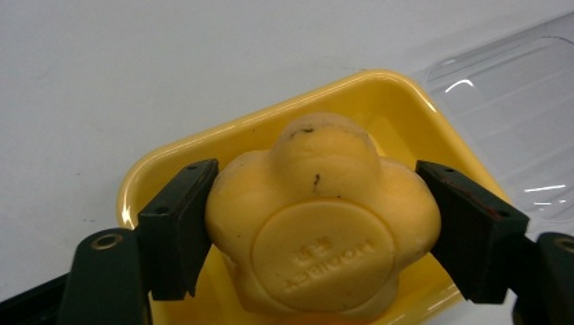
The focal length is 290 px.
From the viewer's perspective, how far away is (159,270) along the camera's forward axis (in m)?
0.067

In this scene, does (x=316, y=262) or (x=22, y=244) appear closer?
(x=316, y=262)

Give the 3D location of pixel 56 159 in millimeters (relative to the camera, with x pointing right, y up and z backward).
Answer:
(-114, 2, -144)

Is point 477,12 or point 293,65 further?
point 477,12

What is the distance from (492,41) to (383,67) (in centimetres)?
7.8

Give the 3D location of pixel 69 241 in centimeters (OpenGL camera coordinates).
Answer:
(-9.6, -3.5, -12.9)

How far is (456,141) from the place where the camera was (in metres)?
0.115

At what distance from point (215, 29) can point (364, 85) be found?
0.109 meters

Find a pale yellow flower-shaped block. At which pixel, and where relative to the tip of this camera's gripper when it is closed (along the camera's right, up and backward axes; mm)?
(318, 224), offset (-2, -7, 47)

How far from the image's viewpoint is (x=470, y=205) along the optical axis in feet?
0.230

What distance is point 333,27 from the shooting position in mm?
187

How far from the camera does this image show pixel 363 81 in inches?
4.96

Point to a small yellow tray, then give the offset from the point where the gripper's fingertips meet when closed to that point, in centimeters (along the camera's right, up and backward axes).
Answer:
(205, 140), offset (-4.1, 1.6, 0.3)

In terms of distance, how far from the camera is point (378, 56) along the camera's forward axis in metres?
0.179

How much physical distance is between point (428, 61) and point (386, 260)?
0.498 feet

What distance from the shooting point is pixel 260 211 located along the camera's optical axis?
0.068 meters

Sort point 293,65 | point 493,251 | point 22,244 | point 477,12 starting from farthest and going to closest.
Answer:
point 477,12, point 293,65, point 22,244, point 493,251

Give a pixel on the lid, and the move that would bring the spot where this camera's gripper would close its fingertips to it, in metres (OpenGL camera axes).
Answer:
(515, 114), offset (0.120, 0.035, -0.052)

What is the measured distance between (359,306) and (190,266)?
0.139ft

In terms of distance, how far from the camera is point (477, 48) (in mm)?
184
